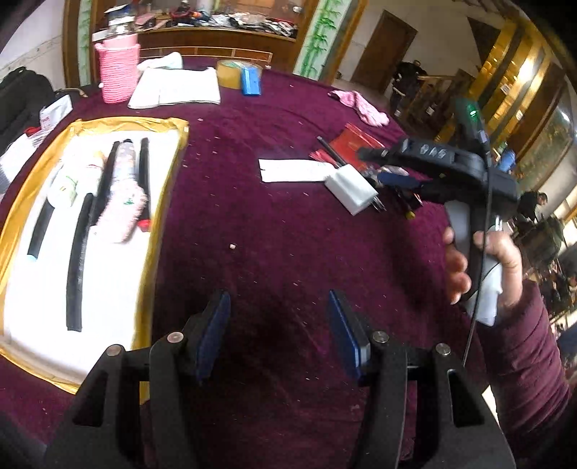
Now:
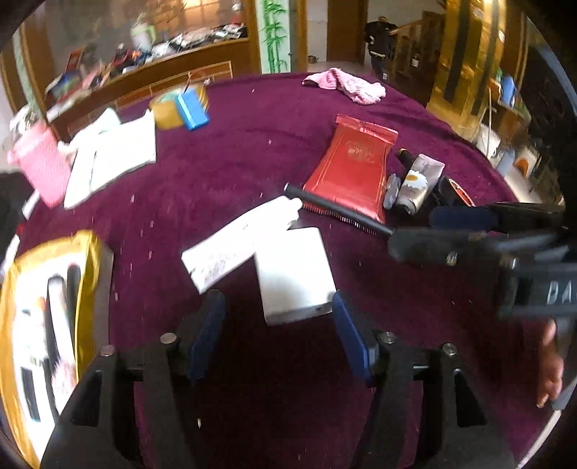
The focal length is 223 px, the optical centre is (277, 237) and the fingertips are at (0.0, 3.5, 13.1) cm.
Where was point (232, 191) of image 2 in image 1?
[274, 139]
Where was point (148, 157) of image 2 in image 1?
[214, 99]
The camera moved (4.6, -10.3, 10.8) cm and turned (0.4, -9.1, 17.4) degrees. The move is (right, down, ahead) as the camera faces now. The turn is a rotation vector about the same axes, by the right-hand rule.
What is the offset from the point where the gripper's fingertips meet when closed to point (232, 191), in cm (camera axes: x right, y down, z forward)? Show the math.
In image 1: (274, 139)
Lens distortion: too large to triangulate
Depth ≈ 21.6 cm
Right of the camera ≈ -4.6 cm
Down from the camera ≈ -4.6 cm
Offset = (right, down, depth) − fingertips = (-4.6, -4.6, 21.6) − (0.0, 3.5, 13.1) = (-4.6, -8.1, 8.5) cm
If I closed now, would that point be between the fingertips? no
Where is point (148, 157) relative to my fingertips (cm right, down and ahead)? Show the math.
In image 1: (214, 99)
Lens distortion: significant, but it mostly cancels in the depth
Without the rotation = (214, 99) rotated by (-0.4, 9.1, -17.4) degrees = (215, 126)
Parallax in x = 215 − 148 = 67 px
Pixels from centre = 215 − 277 = -62 px
Depth = (focal length × move right − pixels from centre × move ahead) ÷ parallax = (223 × 4.6 − (-62) × 10.8) ÷ 67 = (1025.8 − (-669.6)) ÷ 67 = 1695.4 ÷ 67 = 25.3 cm
Right of the camera ≈ -17.6 cm
Down from the camera ≈ -10.9 cm
Offset = (right, down, depth) − fingertips = (-17.6, -10.9, 25.3) − (0.0, 3.5, 13.1) = (-17.6, -14.4, 12.2) cm
If I closed now, would that point be between the fingertips? no
